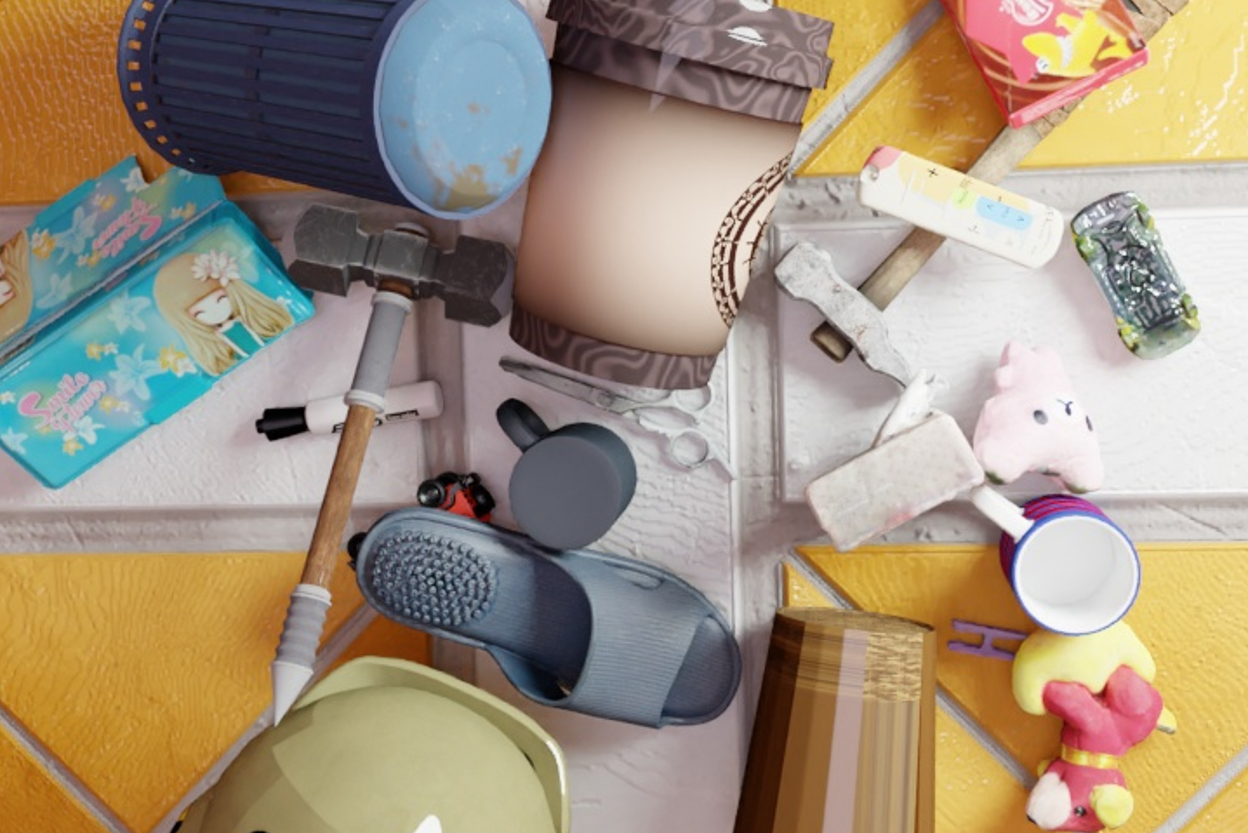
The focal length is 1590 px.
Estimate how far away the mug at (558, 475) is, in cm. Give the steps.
Opposite edges: (506, 400), (597, 541)
Actual size ≈ 10.7 cm
Size in pixels = sqrt((597 - 506)^2 + (541 - 400)^2) = 168 px
Depth = focal length * actual size / size in pixels = 1590 * 10.7 / 168 = 101.3 cm
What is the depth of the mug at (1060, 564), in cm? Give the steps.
Opposite edges: (1000, 564), (1141, 564)
Actual size ≈ 8.7 cm
Size in pixels = 1141 - 1000 = 141 px
Depth = focal length * actual size / size in pixels = 1590 * 8.7 / 141 = 98.1 cm
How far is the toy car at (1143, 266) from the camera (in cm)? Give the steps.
Opposite edges: (1097, 199), (1172, 352)
Actual size ≈ 10.5 cm
Size in pixels = sqrt((1172 - 1097)^2 + (352 - 199)^2) = 170 px
Depth = focal length * actual size / size in pixels = 1590 * 10.5 / 170 = 98.2 cm
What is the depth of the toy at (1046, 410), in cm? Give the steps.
Opposite edges: (1014, 343), (1014, 483)
Actual size ≈ 8.7 cm
Size in pixels = 483 - 343 = 140 px
Depth = focal length * actual size / size in pixels = 1590 * 8.7 / 140 = 98.8 cm
